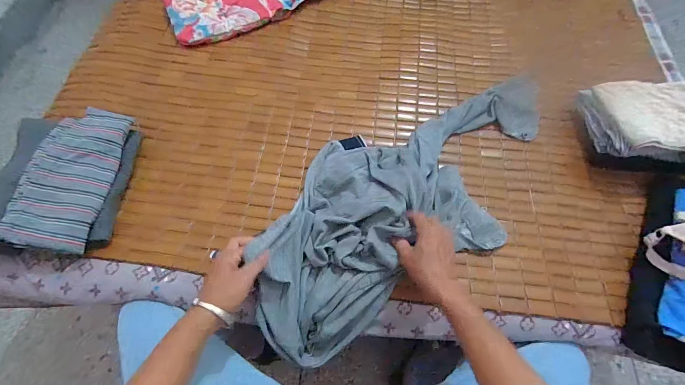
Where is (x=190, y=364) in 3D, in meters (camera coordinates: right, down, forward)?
(-0.164, 0.186, 0.347)

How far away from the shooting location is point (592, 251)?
524 millimetres

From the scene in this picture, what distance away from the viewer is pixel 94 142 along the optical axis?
550 mm

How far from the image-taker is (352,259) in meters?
0.48

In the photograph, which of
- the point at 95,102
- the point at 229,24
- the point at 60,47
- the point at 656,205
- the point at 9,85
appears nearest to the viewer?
the point at 656,205

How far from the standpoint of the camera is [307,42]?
0.73 meters

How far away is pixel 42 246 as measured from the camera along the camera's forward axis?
470 millimetres

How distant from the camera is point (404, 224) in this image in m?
0.49

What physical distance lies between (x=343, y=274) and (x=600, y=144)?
1.706ft

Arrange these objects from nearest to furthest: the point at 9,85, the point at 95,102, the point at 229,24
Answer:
the point at 95,102
the point at 229,24
the point at 9,85

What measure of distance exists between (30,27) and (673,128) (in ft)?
7.11

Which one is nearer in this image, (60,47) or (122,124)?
(122,124)

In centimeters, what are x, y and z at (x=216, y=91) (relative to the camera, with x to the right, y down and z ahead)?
(-26.1, -20.8, 66.8)

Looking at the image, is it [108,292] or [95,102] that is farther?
[95,102]

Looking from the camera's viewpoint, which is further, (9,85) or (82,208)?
(9,85)

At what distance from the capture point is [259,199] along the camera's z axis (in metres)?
0.57

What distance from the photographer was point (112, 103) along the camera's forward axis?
0.62m

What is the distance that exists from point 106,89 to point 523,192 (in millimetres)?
815

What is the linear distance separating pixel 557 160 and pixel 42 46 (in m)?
2.04

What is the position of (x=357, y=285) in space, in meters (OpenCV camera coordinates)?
(0.021, 0.135, 0.470)

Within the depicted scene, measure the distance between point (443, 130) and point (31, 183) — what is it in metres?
0.69

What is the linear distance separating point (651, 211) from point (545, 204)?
0.550 ft

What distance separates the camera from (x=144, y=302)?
468 millimetres
